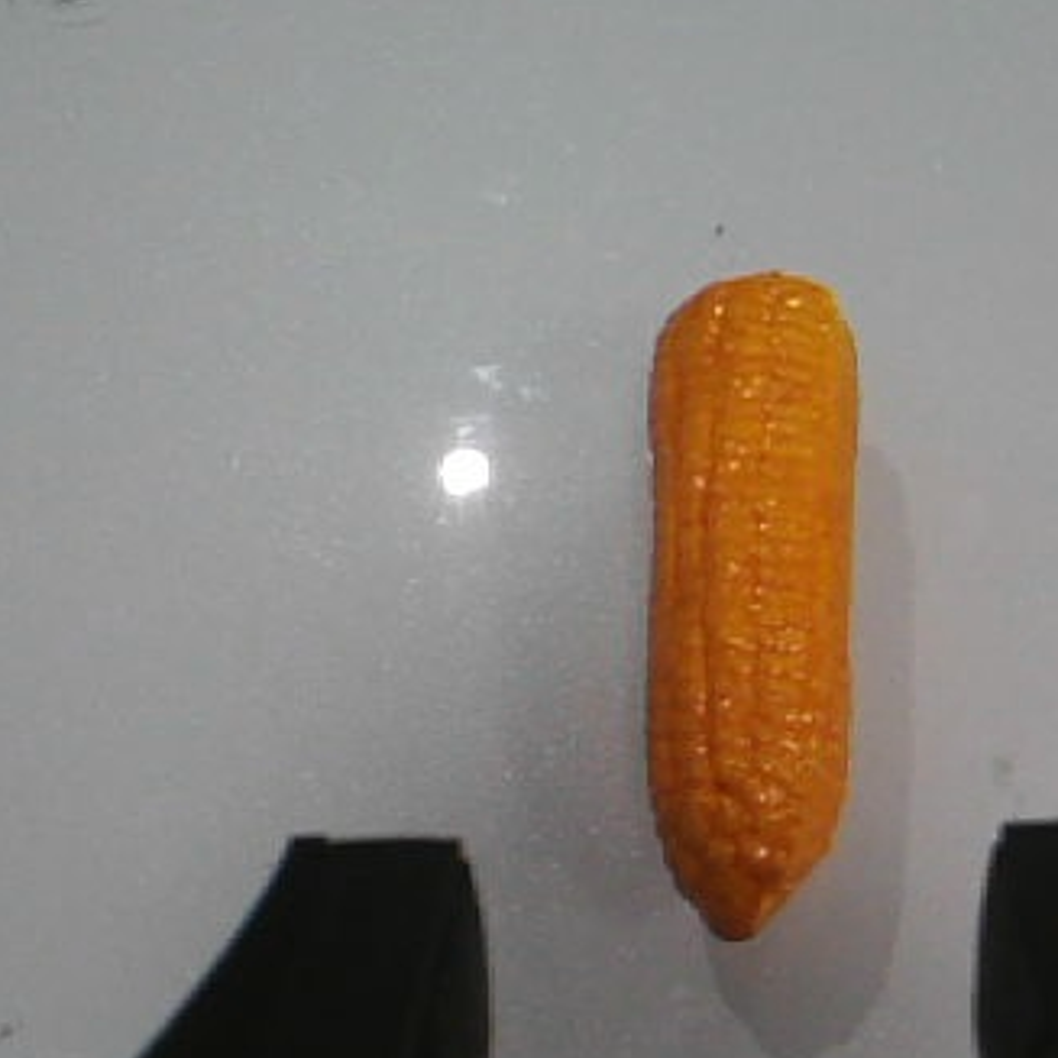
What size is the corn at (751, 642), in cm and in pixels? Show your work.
Real size ≈ 13.3 cm
Edge pixels: (748, 936), (755, 276)
Size in pixels = sqrt((755 - 748)^2 + (936 - 276)^2) = 660 px
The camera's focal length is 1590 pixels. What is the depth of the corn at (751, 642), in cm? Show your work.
Distance = focal length * real size / size in pixels = 1590 * 13.3 / 660 = 32.0 cm
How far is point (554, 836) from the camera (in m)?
0.320
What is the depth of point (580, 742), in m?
0.329
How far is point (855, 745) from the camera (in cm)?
32.5
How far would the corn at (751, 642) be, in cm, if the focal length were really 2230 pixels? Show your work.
Distance = focal length * real size / size in pixels = 2230 * 13.3 / 660 = 44.9 cm
